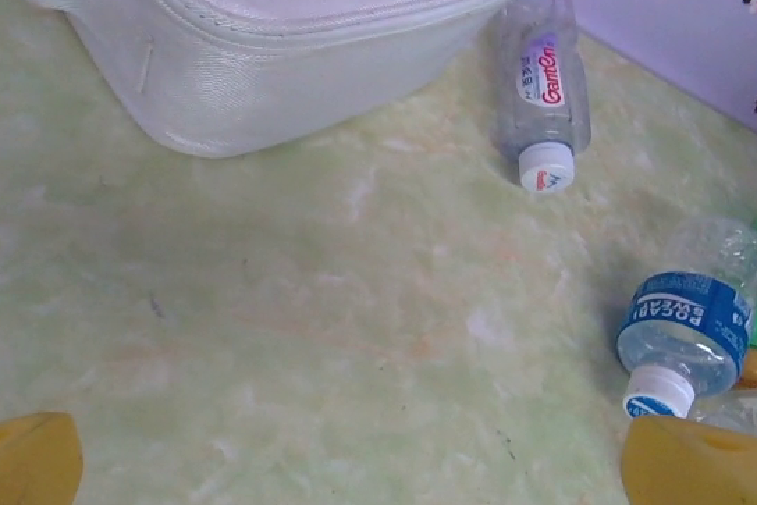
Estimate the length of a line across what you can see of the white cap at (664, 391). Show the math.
Real span: about 3.3 cm
Edges: (627, 390), (693, 392)
Span in the image = sqrt((693 - 627)^2 + (392 - 390)^2) = 66 px
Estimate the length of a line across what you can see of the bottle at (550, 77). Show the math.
Real span: about 5.5 cm
Edges: (498, 77), (585, 77)
Span in the image = 585 - 498 = 87 px
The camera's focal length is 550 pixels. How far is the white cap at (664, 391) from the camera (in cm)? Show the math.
Distance = focal length * real span / span in the image = 550 * 3.3 / 66 = 27.5 cm
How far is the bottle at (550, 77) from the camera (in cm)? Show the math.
Distance = focal length * real span / span in the image = 550 * 5.5 / 87 = 34.8 cm
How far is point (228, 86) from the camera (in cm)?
21.9
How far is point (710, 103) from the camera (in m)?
0.569
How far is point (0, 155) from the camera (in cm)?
22.7
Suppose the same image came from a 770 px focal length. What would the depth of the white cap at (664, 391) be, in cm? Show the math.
Distance = focal length * real span / span in the image = 770 * 3.3 / 66 = 38.5 cm
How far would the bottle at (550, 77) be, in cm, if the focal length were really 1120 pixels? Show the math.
Distance = focal length * real span / span in the image = 1120 * 5.5 / 87 = 70.8 cm
